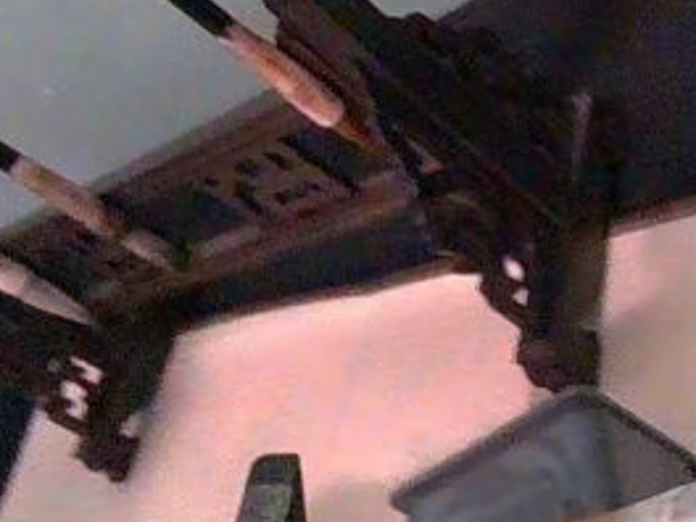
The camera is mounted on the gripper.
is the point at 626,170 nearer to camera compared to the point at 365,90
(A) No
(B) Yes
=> A
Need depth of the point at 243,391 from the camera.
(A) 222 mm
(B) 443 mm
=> B
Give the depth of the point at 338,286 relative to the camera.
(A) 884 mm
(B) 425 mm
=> B
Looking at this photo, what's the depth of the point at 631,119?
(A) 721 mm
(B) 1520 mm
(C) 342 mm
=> C
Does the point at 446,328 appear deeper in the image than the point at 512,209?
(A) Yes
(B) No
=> A
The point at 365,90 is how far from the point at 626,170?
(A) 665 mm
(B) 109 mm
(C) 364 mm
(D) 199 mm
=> B
